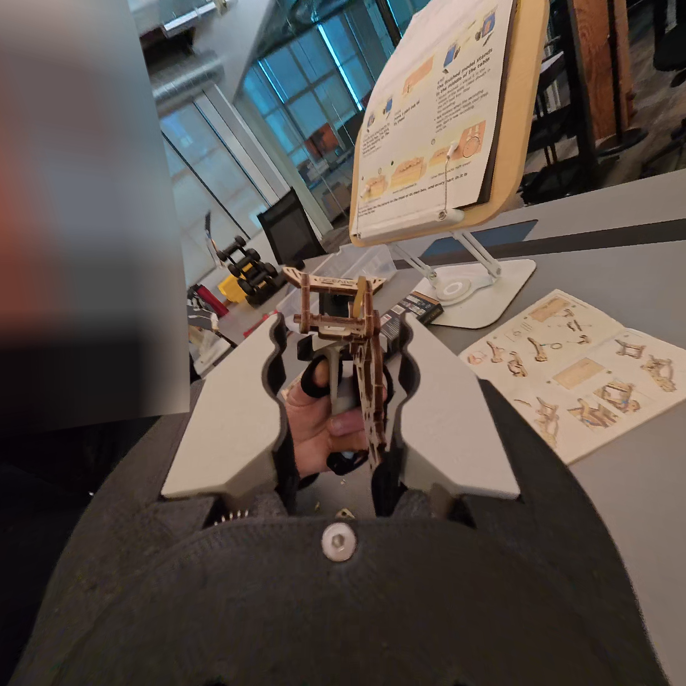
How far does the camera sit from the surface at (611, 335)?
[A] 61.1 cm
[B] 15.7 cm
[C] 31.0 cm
[C] 31.0 cm

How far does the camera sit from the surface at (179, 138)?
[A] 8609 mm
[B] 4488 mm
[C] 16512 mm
[B] 4488 mm

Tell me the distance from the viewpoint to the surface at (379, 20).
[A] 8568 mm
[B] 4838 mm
[B] 4838 mm

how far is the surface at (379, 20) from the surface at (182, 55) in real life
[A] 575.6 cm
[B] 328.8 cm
[B] 328.8 cm

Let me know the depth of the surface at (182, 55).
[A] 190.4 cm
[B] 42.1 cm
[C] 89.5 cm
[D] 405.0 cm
[D] 405.0 cm

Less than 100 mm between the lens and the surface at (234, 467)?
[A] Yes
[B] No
[A] Yes

